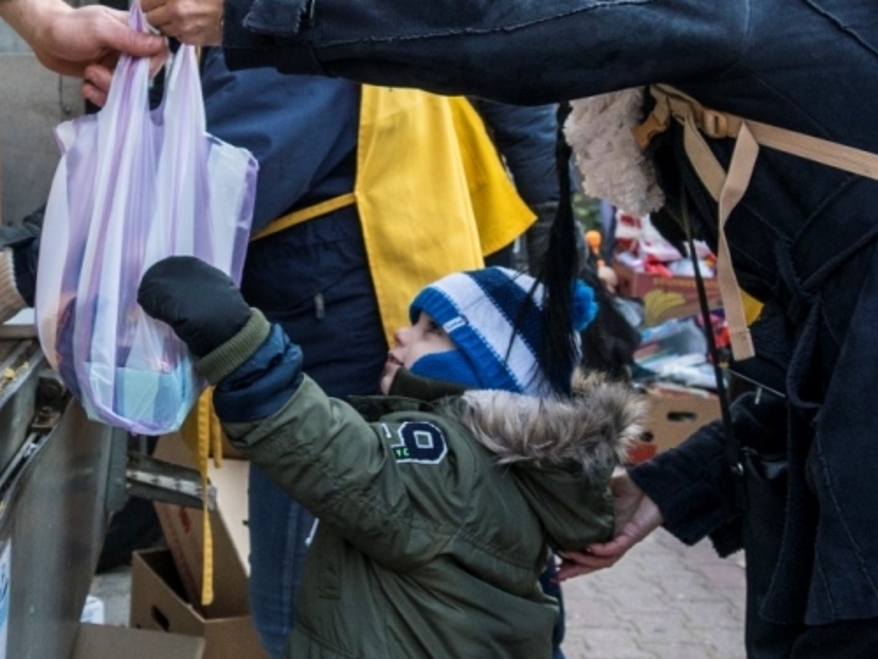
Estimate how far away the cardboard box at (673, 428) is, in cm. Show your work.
Edges: (629, 462), (717, 397)
Physical size ≈ 36.7 cm
Size in pixels = √((717 − 629)² + (462 − 397)²) = 109 px
Focal length ≈ 1440 px
Distance from the camera = focal length × physical size ÷ size in pixels = 1440 × 36.7 ÷ 109 = 484.8 cm
